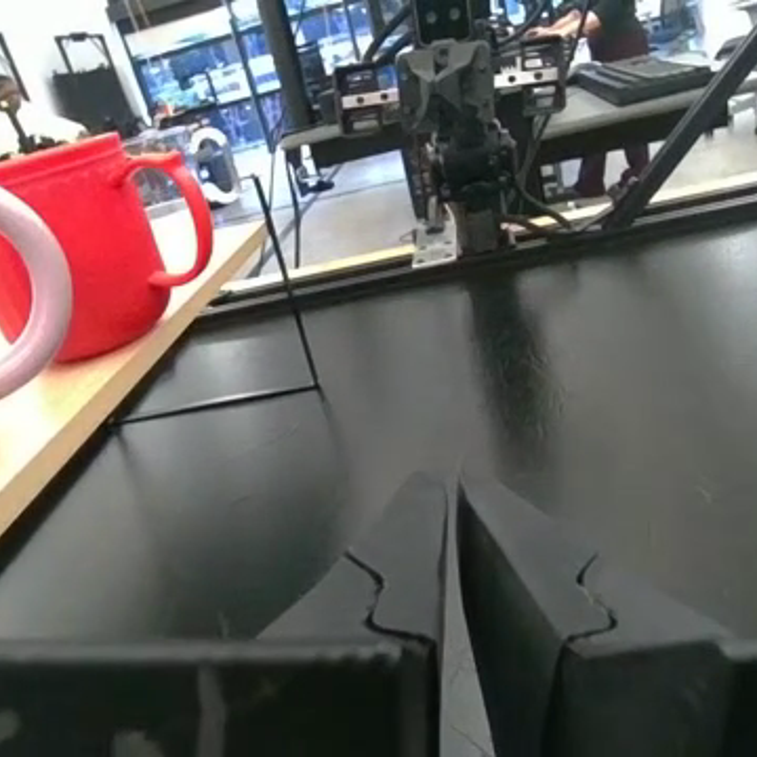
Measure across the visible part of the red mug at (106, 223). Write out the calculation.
True size ≈ 8.7 cm
Endpoints: (72, 144), (151, 325)
Apparent size = √((151 - 72)² + (325 - 144)²) = 197 px
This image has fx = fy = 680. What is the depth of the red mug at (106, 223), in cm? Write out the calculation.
Depth = focal length × true size / apparent size = 680 × 8.7 / 197 = 30.0 cm
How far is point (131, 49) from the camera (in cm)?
481.3
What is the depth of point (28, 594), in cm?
42.2
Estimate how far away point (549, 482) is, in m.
0.39
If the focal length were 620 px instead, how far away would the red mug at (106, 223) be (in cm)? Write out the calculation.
Depth = focal length × true size / apparent size = 620 × 8.7 / 197 = 27.4 cm
